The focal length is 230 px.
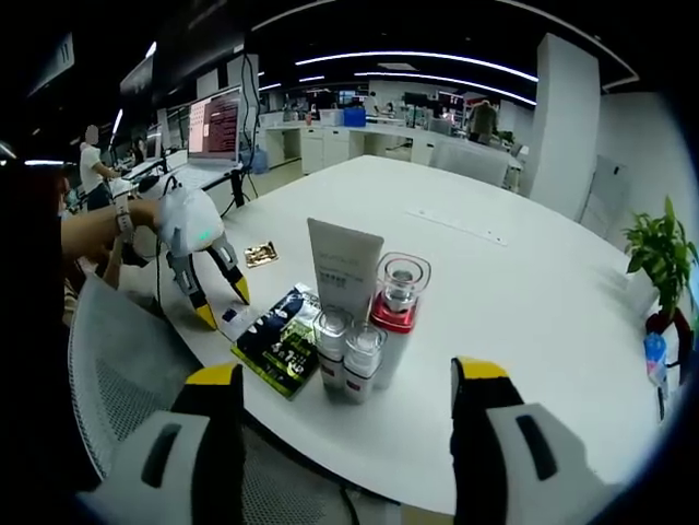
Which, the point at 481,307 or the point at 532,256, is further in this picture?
the point at 532,256

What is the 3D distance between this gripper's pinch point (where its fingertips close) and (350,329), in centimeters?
4.7

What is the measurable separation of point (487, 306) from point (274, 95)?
6423 mm

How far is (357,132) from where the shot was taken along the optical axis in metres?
2.549

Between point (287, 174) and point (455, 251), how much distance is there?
315.0 centimetres

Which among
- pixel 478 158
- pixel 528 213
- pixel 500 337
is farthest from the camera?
pixel 478 158

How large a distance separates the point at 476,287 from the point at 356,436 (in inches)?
12.62

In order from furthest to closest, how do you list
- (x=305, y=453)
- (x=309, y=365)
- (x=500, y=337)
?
(x=500, y=337) > (x=309, y=365) > (x=305, y=453)

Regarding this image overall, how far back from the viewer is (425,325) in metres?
0.310

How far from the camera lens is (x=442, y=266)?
0.417m

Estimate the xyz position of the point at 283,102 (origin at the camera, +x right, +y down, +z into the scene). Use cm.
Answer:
(-165.8, -411.4, 474.7)

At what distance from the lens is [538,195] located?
66.85 inches

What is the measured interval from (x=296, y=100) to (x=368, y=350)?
626.2cm

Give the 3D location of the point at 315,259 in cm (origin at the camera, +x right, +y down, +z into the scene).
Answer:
(-2.6, -0.1, 18.4)

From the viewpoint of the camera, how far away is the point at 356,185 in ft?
2.477

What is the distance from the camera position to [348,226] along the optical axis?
0.528m

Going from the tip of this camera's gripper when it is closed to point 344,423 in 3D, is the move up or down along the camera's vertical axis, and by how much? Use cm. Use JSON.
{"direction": "down", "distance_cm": 12.0}

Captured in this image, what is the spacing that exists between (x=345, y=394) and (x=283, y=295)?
187mm

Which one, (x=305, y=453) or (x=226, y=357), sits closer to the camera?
(x=305, y=453)

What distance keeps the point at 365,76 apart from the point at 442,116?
8.454 feet

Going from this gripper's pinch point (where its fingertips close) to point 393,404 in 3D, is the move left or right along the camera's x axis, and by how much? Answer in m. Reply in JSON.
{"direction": "right", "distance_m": 0.041}

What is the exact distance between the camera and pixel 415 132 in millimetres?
2356

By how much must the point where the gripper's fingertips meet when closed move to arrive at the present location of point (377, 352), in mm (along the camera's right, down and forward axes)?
(11, 13, 34)

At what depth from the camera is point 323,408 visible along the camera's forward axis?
217mm

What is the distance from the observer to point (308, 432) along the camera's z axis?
0.634 ft

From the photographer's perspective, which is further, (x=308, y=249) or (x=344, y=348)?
(x=308, y=249)

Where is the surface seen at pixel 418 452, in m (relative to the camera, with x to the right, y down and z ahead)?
(0.075, 0.201, 0.171)
